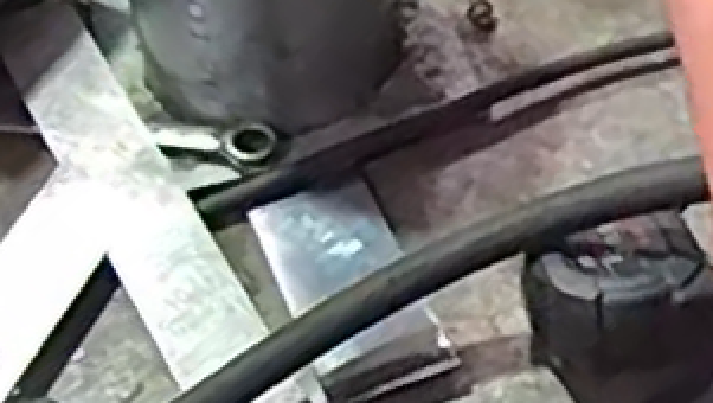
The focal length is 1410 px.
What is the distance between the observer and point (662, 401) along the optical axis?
1.657ft

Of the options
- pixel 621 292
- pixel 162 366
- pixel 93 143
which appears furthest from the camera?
pixel 93 143

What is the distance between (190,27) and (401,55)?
105 millimetres

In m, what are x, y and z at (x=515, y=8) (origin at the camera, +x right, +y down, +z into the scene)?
(0.073, -0.088, 0.649)

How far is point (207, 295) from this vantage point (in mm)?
548

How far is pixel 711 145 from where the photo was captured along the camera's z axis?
33.4 centimetres

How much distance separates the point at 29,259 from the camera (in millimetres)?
558

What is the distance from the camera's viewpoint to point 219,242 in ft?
1.887

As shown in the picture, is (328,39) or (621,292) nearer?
(621,292)

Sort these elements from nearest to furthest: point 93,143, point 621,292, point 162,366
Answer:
point 621,292
point 162,366
point 93,143

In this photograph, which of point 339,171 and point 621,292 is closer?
point 621,292

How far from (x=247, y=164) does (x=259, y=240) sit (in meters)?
0.034

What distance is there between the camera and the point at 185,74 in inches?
23.75

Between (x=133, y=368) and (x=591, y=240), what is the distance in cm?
18.0

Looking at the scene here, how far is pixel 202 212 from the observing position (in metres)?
0.579

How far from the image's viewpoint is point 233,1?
0.550 metres

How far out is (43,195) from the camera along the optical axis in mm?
581

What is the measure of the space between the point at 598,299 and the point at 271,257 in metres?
0.147

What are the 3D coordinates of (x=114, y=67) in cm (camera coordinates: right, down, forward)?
(-10.9, -6.0, 63.4)

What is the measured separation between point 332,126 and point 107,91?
101 mm

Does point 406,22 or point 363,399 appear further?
point 406,22

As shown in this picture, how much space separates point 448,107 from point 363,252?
0.276 ft

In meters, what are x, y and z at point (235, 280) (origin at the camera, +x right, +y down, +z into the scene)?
(-0.048, 0.031, 0.554)
